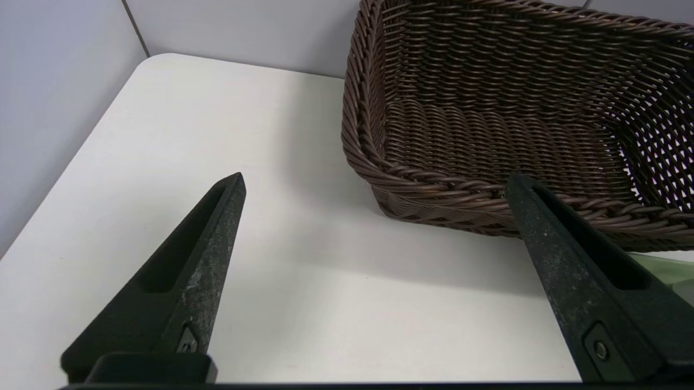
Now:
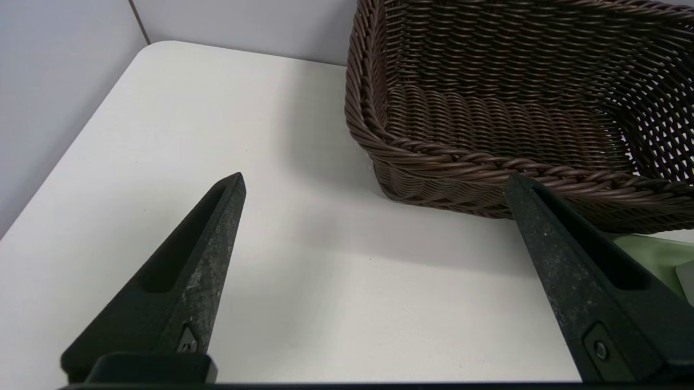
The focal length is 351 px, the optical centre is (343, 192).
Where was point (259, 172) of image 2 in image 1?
[256, 185]
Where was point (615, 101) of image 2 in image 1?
[613, 115]
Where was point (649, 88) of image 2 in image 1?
[648, 103]
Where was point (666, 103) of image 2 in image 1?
[664, 119]
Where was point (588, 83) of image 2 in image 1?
[586, 98]
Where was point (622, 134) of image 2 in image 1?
[621, 149]
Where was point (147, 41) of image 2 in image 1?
[147, 54]
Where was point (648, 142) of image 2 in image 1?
[646, 158]
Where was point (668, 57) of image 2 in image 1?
[666, 74]
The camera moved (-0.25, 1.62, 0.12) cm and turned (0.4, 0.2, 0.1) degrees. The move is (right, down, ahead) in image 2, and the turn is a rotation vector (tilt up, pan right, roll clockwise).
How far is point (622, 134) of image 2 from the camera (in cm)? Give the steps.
In image 1: (621, 149)
Lens distortion: small
With the camera's turn undone = (621, 149) rotated by (-0.4, -0.2, -0.1) degrees = (619, 151)
Shift in y = 151 − 134 = 17 px
Pixels from centre = 151 − 192 = -41 px
Depth = (focal length × move down − pixels from centre × move ahead) / shift = (351 × 1.62 − (-41) × 0.12) / 17 = (568.62 − (-4.92)) / 17 = 573.54 / 17 = 33.7 cm
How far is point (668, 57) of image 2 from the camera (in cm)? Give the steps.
In image 1: (666, 74)
Lens distortion: small
With the camera's turn undone = (666, 74) rotated by (-0.4, -0.2, -0.1) degrees = (663, 77)
Shift in y = 77 − 57 = 20 px
Pixels from centre = 77 − 192 = -115 px
Depth = (focal length × move down − pixels from centre × move ahead) / shift = (351 × 1.62 − (-115) × 0.12) / 20 = (568.62 − (-13.8)) / 20 = 582.42 / 20 = 29.1 cm
